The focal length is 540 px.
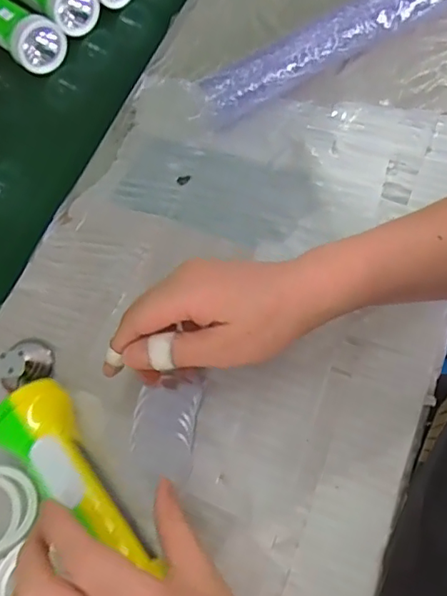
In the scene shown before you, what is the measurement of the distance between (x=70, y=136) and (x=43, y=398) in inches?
12.60

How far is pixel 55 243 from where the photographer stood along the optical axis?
0.454 metres

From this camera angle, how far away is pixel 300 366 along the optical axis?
396 mm

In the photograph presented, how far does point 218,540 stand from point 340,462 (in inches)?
3.68

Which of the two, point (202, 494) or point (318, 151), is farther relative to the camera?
point (318, 151)

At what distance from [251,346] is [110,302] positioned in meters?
0.154

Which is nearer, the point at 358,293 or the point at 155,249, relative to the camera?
the point at 358,293

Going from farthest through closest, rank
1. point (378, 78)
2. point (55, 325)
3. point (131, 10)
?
point (131, 10) > point (378, 78) > point (55, 325)

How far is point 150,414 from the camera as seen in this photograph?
395 mm

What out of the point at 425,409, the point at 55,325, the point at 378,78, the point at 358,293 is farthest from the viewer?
the point at 378,78

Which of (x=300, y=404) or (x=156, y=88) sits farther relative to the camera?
(x=156, y=88)

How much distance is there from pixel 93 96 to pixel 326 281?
368mm

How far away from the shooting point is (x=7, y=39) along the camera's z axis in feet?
1.632

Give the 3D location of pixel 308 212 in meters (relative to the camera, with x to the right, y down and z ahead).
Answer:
(0.071, -0.071, 0.447)

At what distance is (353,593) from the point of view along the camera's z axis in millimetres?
340

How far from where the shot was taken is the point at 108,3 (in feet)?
1.703

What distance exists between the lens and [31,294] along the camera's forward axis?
1.444 feet

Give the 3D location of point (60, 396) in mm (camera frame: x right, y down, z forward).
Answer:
(-111, 67, 384)

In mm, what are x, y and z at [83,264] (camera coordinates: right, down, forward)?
(-111, -28, 443)

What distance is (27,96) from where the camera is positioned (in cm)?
53.8

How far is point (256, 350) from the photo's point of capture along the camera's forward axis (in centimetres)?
31.8

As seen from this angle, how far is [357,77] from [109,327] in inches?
12.25
